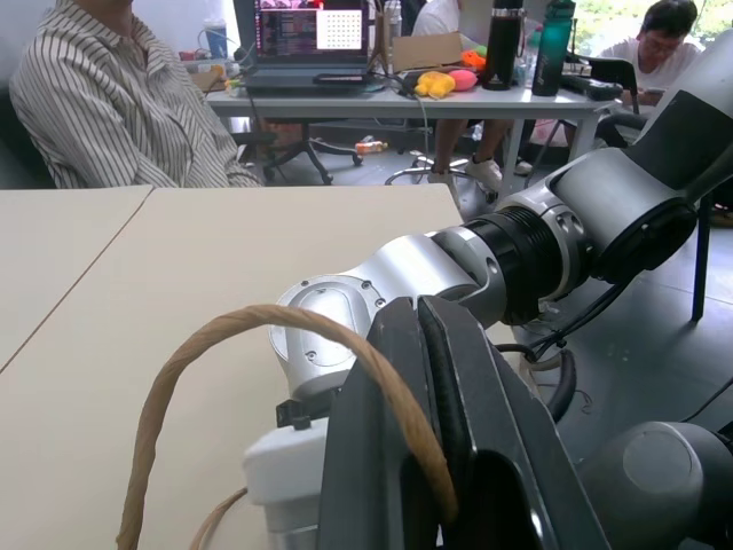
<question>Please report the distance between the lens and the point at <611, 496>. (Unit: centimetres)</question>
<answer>39.3</answer>
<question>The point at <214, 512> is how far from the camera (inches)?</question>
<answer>9.9</answer>
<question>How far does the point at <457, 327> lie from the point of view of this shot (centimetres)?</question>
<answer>7.6</answer>
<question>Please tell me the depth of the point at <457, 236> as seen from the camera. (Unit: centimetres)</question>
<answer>23.6</answer>
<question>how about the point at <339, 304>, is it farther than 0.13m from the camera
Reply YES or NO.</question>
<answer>YES</answer>
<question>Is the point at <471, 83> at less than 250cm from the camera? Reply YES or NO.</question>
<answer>YES</answer>
